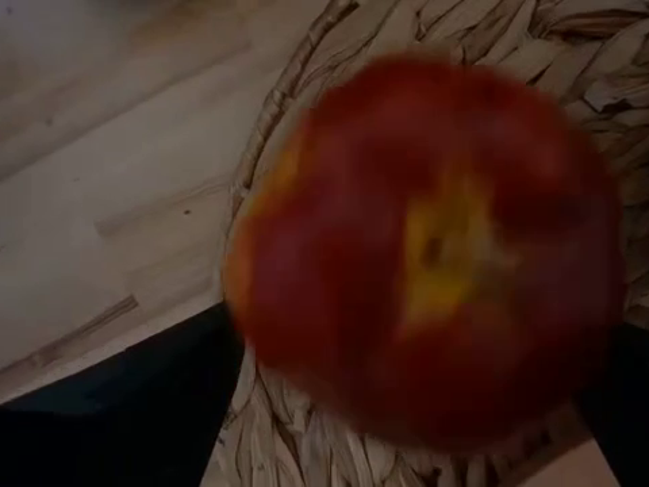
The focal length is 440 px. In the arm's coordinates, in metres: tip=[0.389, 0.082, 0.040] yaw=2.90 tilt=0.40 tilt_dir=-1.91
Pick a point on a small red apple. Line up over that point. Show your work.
Small red apple: at (431, 244)
Spot straight below the gripper: (407, 323)
Offset right in the image ≈ -0.001 m
Offset up in the image ≈ 0.018 m
Image right, in the arm's axes = (cos(yaw), sin(yaw)) = (cos(2.90), sin(2.90)) = (-0.971, 0.239)
Image up, in the arm's axes = (-sin(yaw), cos(yaw)) = (-0.239, -0.971)
Move = offset right × image right + offset up × image up = -0.001 × (-0.971, 0.239) + 0.018 × (-0.239, -0.971) = (-0.003, -0.018) m
New position = tip + move = (0.389, 0.082) + (-0.003, -0.018) = (0.386, 0.064) m
Length of the move = √((-0.003)² + (-0.018)²) = 0.018 m
Lined up to begin with (within 0.02 m)? 0.018 < 0.02, so yes
